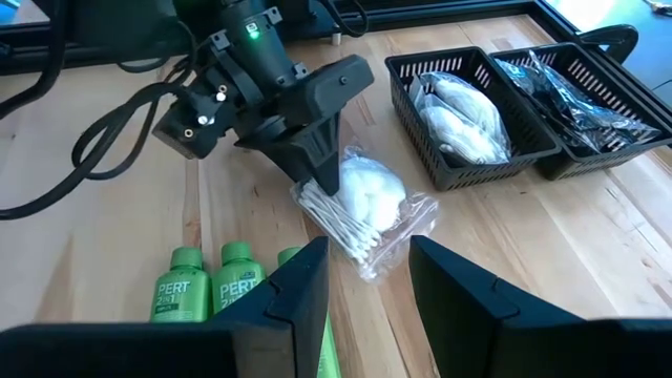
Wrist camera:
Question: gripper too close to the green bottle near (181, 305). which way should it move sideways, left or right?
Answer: right

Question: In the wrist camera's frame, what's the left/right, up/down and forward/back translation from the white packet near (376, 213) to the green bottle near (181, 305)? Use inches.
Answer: 5.4 to the left, 2.3 down, 2.4 back

